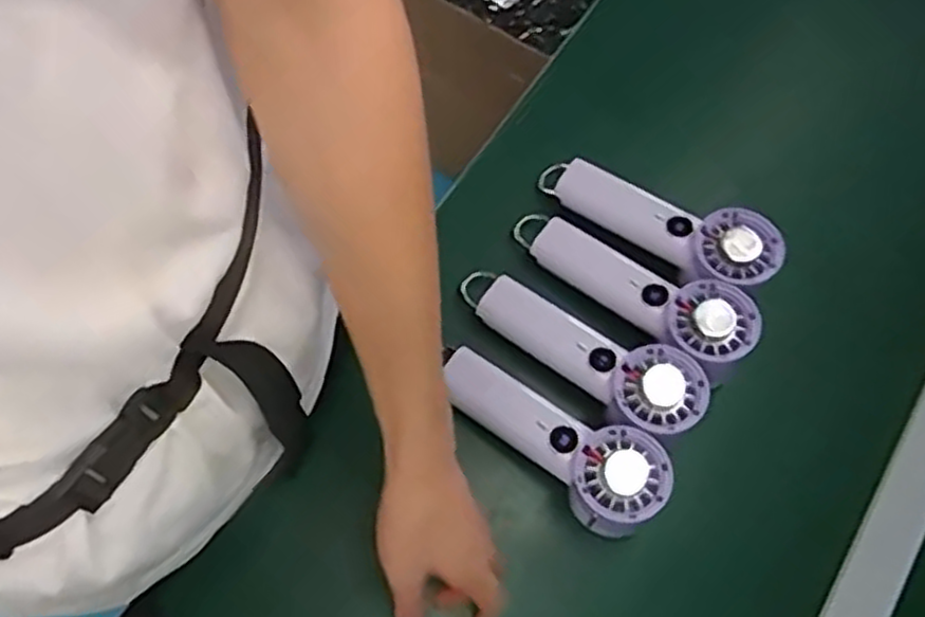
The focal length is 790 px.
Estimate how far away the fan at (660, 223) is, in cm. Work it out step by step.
Endpoints: (536, 184), (784, 261)
Actual span: about 20.2 cm
Apparent span = sqrt((784 - 536)^2 + (261 - 184)^2) = 260 px
Distance from the camera = focal length * actual span / apparent span = 790 * 20.2 / 260 = 61.4 cm
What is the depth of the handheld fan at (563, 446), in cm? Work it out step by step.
Endpoints: (445, 378), (672, 489)
Actual span: about 17.6 cm
Apparent span = sqrt((672 - 445)^2 + (489 - 378)^2) = 253 px
Distance from the camera = focal length * actual span / apparent span = 790 * 17.6 / 253 = 55.0 cm
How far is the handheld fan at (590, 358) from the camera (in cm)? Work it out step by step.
Endpoints: (460, 293), (709, 402)
Actual span: about 19.6 cm
Apparent span = sqrt((709 - 460)^2 + (402 - 293)^2) = 272 px
Distance from the camera = focal length * actual span / apparent span = 790 * 19.6 / 272 = 56.9 cm
